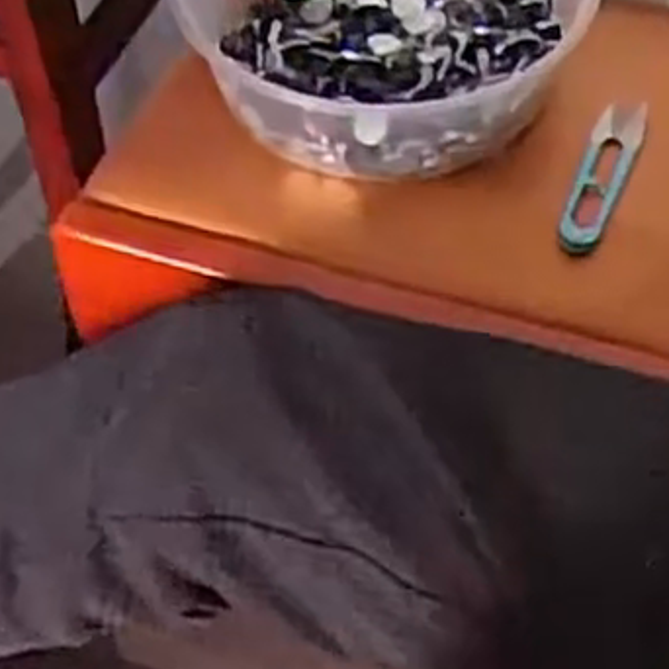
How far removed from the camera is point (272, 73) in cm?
74.5

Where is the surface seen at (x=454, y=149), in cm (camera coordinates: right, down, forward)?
(6.4, -9.8, 70.8)

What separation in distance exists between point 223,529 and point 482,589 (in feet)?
0.371

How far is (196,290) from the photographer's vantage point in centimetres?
70.8

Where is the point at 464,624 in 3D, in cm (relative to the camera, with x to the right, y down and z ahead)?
(5.1, 11.1, 53.5)

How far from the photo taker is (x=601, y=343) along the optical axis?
0.672 metres

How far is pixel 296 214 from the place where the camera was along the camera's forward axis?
75.8 cm

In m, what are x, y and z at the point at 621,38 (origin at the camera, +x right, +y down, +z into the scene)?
(0.176, -0.181, 0.803)

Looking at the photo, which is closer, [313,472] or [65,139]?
[313,472]

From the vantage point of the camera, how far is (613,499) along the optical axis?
52.4 cm

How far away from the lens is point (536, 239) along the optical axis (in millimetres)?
765

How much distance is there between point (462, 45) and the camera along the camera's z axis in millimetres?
733

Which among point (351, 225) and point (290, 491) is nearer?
point (290, 491)

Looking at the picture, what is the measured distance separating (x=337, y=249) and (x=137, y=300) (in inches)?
4.64

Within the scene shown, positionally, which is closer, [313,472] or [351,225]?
[313,472]

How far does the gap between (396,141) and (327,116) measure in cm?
4.2

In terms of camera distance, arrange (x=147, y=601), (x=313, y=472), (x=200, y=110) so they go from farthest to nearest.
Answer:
(x=200, y=110) > (x=147, y=601) > (x=313, y=472)

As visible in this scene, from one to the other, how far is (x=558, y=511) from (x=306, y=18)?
1.169ft

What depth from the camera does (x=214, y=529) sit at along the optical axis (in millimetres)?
577

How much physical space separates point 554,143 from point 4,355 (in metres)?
0.566

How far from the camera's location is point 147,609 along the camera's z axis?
0.662 metres

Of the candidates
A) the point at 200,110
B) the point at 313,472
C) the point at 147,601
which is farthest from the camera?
the point at 200,110

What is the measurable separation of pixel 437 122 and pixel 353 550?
0.780 feet
